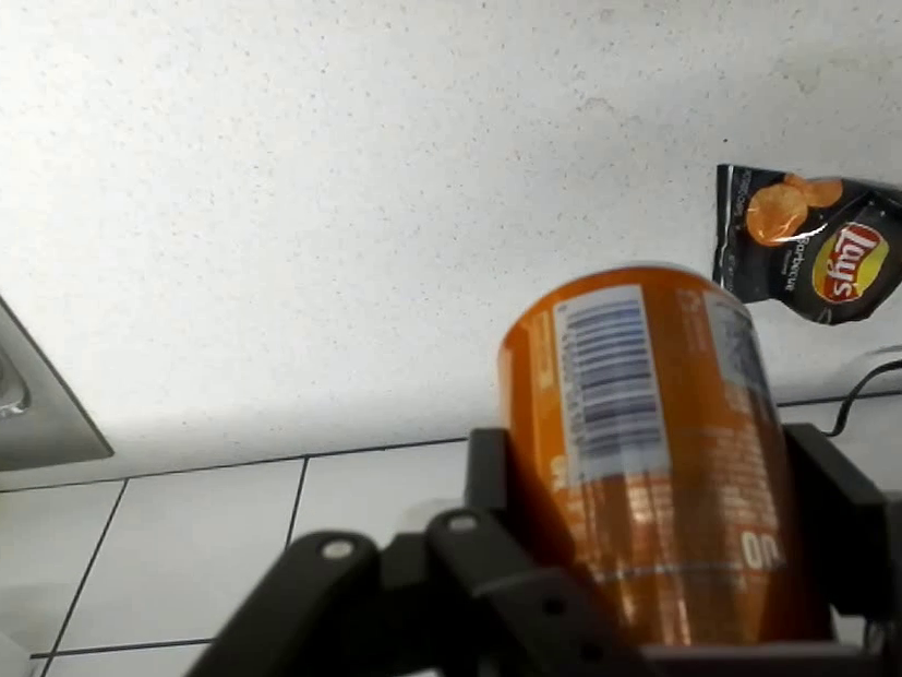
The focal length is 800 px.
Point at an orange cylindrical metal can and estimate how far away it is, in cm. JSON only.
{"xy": [648, 459], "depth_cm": 13.4}
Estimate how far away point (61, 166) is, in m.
0.604
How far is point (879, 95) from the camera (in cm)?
56.4
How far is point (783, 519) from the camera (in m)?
0.133
